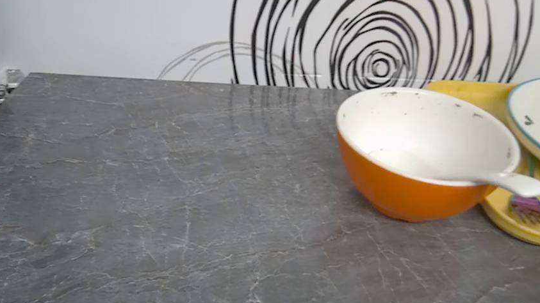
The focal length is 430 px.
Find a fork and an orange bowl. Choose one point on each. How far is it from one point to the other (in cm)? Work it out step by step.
Fork: pixel (527, 209), depth ≈ 30.6 cm
Orange bowl: pixel (412, 135), depth ≈ 33.7 cm
Offset in the image plane ≈ 8.9 cm
Depth offset = 33.7 - 30.6 = 3.1 cm
Total distance = √(offset in the image plane² + depth offset²) = √(8.9² + 3.1²) = 9.4 cm
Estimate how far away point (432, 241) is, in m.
0.293
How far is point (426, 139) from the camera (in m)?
0.333
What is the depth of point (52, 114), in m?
0.399
